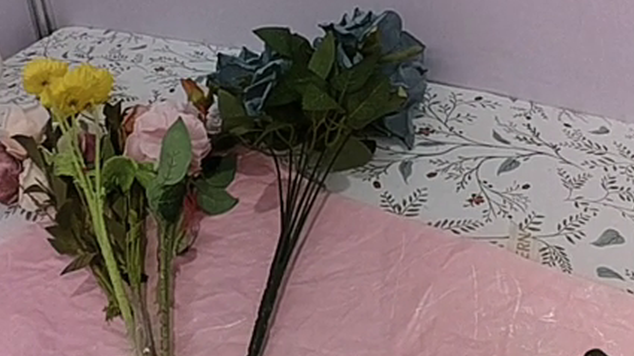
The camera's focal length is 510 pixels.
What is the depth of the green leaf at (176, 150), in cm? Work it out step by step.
Physical size ≈ 4.8 cm
Edges: (170, 184), (182, 121)
Size in pixels = sqrt((182 - 170)^2 + (184 - 121)^2) = 64 px
Depth = focal length * physical size / size in pixels = 510 * 4.8 / 64 = 38.2 cm
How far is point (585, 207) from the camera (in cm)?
39.9
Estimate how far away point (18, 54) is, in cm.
68.3
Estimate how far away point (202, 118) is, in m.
0.45
